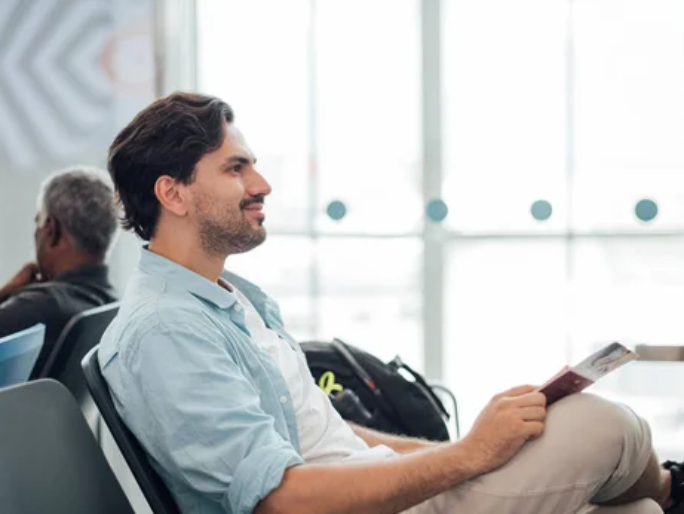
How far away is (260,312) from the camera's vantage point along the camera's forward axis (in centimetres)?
208

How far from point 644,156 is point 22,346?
200 cm

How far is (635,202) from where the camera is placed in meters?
3.18

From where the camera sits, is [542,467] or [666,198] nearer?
[542,467]

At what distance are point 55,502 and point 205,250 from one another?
0.61 meters

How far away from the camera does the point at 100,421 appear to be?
311 cm

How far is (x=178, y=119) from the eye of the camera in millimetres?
1848

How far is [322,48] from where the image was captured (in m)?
3.29

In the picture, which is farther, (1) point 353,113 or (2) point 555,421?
(1) point 353,113

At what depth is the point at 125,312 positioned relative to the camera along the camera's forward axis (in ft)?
5.59

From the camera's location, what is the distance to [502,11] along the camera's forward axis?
3199mm

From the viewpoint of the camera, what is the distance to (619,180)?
319 centimetres

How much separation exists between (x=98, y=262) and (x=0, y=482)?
1604 mm

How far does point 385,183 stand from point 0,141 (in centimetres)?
129

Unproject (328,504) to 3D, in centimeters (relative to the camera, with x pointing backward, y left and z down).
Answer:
(-151, 2, 36)

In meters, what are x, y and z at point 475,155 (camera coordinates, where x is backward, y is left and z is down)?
(-3.24, -0.42, -0.32)

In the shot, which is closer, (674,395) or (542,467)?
(542,467)

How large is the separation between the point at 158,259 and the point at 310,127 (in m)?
1.59

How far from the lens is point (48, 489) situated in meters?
1.37

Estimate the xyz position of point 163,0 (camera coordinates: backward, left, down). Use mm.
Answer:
(-3242, 563, -809)

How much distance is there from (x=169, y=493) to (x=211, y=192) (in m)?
0.54
